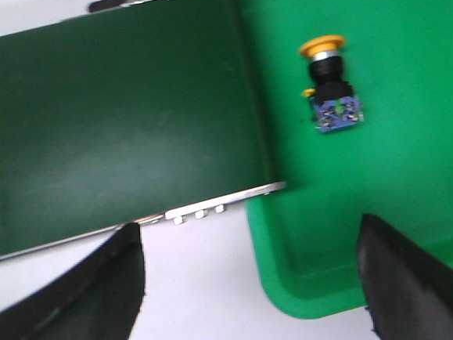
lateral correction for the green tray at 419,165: Right.
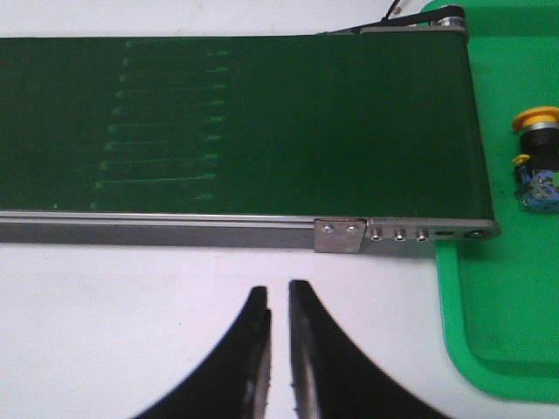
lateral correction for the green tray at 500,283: Right.
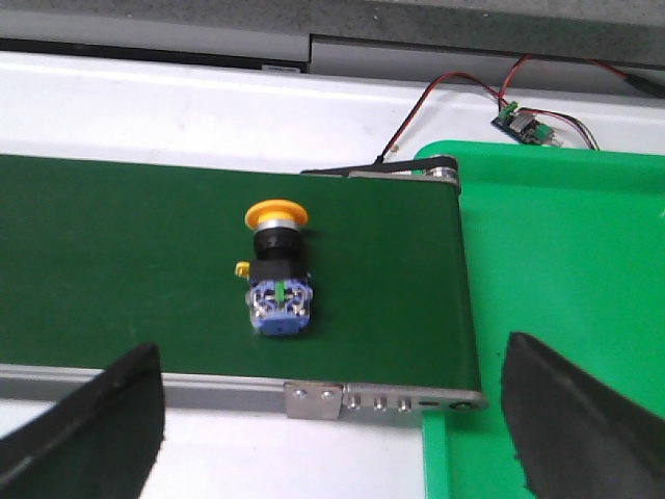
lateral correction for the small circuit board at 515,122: Right.
